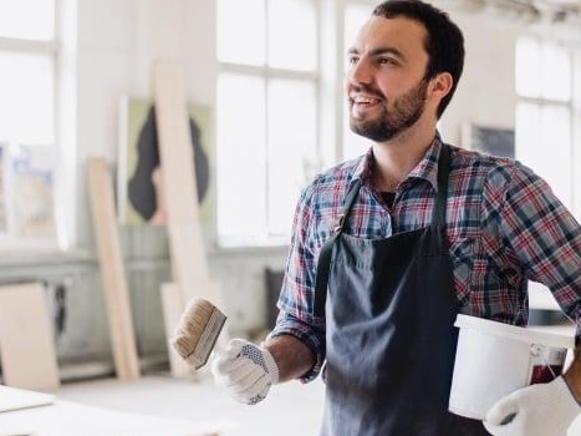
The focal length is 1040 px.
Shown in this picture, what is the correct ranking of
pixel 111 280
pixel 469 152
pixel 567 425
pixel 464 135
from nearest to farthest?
pixel 567 425 < pixel 469 152 < pixel 111 280 < pixel 464 135

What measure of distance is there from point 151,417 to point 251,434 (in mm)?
3743

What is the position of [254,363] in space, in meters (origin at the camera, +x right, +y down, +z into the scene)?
(-0.07, 0.28, 2.03)

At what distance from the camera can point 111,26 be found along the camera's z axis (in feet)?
26.7

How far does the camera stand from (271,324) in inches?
372

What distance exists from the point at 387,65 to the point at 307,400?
5330mm

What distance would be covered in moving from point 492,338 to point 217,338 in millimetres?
508

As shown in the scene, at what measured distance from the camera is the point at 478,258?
1963mm

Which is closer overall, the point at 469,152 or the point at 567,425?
the point at 567,425

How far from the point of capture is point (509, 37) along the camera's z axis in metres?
12.2

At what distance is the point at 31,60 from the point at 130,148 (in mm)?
994

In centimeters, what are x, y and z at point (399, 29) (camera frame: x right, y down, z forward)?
(22, -37, 206)

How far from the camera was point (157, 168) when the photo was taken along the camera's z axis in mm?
8342

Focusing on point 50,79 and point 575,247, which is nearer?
point 575,247

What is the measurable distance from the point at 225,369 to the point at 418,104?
0.64 metres

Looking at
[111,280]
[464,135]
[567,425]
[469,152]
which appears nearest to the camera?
[567,425]

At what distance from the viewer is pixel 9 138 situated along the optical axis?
7800 millimetres

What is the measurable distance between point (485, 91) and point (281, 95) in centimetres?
302

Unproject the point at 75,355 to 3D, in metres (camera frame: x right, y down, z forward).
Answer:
(-1.64, 1.05, 7.95)

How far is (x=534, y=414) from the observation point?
1.71 metres

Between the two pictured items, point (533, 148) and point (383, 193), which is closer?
point (383, 193)

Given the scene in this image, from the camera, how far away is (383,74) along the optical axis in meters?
2.04

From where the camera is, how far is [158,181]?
8.34 meters
